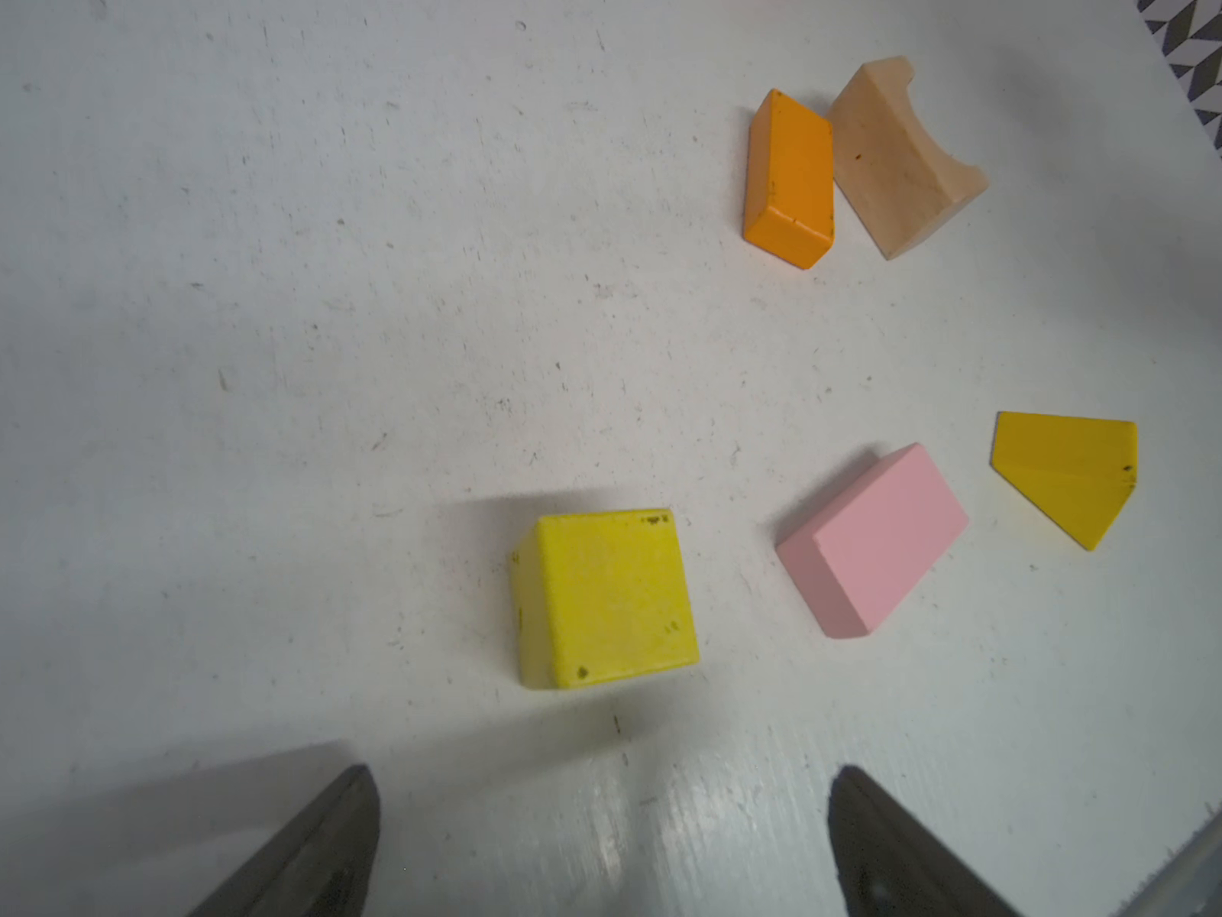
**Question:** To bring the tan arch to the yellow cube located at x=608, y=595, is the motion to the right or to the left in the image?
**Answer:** Left

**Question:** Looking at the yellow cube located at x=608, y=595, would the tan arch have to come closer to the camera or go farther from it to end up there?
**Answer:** Closer

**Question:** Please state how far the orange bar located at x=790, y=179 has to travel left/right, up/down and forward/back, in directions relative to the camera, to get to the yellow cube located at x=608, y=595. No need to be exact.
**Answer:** Left 6 cm; down 12 cm; back 8 cm

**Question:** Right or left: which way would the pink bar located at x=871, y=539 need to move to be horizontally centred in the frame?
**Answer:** Left

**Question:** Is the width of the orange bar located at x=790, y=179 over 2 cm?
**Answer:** Yes

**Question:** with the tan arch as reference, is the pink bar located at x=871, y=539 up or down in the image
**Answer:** Down

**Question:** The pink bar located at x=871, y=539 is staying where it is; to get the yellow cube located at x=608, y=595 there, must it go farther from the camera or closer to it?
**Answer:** Farther

